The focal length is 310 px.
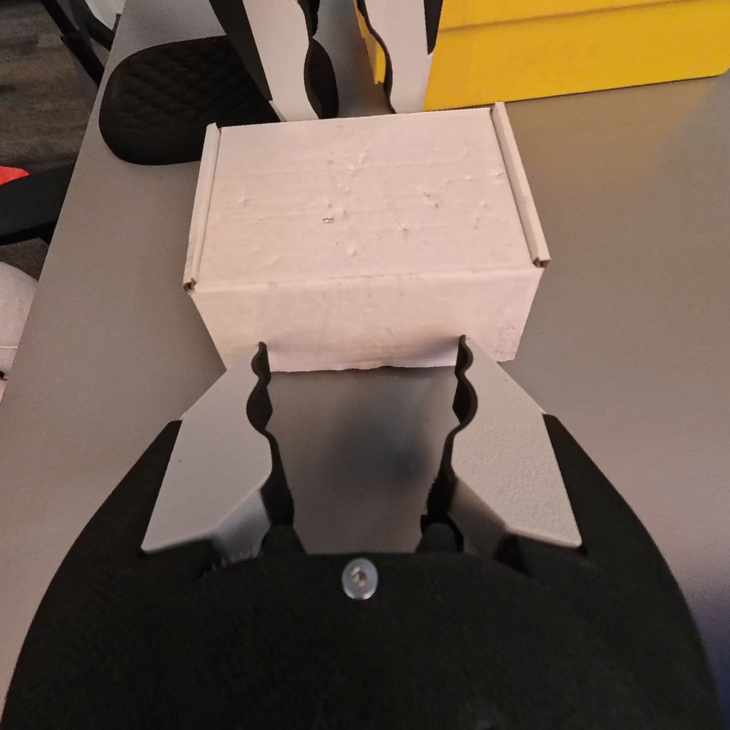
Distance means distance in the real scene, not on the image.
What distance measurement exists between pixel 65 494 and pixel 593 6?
0.414m

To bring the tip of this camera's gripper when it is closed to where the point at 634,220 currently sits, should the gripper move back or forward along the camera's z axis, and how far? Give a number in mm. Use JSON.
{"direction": "forward", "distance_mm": 47}

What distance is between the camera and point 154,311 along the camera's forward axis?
18.8 centimetres

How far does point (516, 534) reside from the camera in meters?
0.060

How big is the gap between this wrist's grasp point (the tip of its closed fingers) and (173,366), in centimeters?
11.1

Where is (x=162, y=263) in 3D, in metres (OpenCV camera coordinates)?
(-0.133, -0.067, 0.201)

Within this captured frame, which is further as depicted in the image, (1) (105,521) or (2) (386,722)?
(1) (105,521)

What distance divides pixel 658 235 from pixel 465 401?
0.204 m

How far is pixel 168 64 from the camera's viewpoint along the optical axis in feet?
0.813

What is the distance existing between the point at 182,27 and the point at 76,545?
45.6cm

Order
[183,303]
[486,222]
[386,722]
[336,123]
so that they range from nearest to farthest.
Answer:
[386,722] < [486,222] < [336,123] < [183,303]

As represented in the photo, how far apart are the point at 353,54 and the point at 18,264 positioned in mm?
1541

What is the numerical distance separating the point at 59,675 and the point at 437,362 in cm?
15.0

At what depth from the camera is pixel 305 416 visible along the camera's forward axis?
6.39 inches

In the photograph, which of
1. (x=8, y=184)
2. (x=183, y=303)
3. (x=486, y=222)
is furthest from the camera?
(x=8, y=184)

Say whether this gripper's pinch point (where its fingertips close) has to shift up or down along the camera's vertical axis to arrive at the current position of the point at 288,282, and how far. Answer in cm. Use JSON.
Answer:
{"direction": "up", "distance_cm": 2.1}

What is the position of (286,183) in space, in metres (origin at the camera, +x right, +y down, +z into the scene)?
(-0.038, -0.087, 0.147)

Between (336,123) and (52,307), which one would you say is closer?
(336,123)

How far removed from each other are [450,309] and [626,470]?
116mm

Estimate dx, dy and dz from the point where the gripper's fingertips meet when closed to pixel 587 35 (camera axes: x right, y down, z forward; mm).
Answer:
(152, -210, 55)

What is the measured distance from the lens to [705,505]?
14.1cm

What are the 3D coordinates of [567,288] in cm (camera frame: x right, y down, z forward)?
(12.1, -4.6, 18.4)

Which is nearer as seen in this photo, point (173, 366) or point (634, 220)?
point (173, 366)

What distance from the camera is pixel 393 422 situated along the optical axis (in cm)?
16.0

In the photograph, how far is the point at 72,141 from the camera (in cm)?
139.0

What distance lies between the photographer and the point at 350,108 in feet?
0.823

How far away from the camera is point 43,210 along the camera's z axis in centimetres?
37.5
